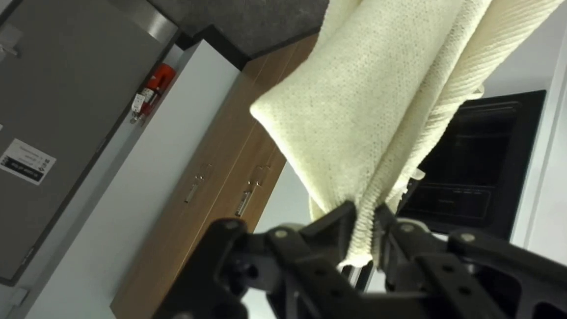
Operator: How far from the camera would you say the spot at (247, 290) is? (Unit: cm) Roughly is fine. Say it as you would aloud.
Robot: Ten centimetres
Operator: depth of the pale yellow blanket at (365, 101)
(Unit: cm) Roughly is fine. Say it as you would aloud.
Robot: Sixteen centimetres
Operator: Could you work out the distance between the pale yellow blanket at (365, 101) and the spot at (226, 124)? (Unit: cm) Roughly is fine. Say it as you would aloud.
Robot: Two hundred thirty-five centimetres
